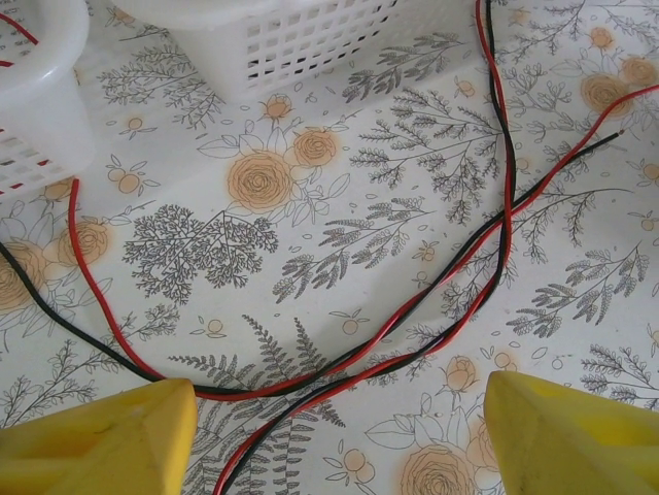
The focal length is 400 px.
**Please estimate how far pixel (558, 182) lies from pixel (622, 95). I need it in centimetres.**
9.9

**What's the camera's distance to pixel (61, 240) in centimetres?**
22.4

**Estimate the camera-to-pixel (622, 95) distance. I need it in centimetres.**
29.4

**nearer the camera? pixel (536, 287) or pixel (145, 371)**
pixel (145, 371)

